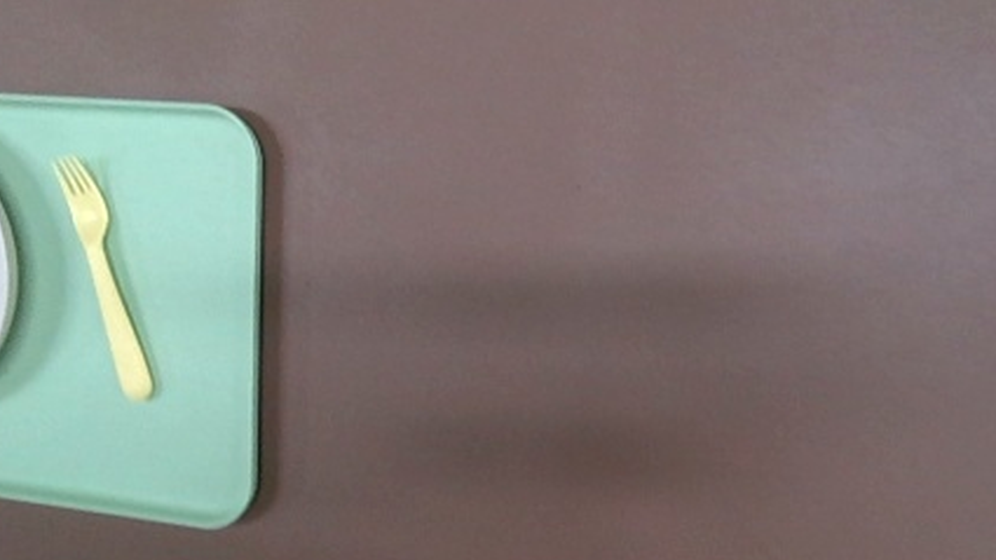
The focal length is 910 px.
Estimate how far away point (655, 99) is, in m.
0.501
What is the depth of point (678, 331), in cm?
51.4
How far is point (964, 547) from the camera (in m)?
0.497
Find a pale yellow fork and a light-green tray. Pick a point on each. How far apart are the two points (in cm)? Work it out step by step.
Pale yellow fork: at (90, 207), depth ≈ 57.3 cm
Light-green tray: at (48, 429), depth ≈ 60.3 cm
Difference in the image plane ≈ 15.2 cm
Depth difference = 60.3 − 57.3 = 3.0 cm
Total distance = √(difference in the image plane² + depth difference²) = √(15.2² + 3.0²) = 15.5 cm
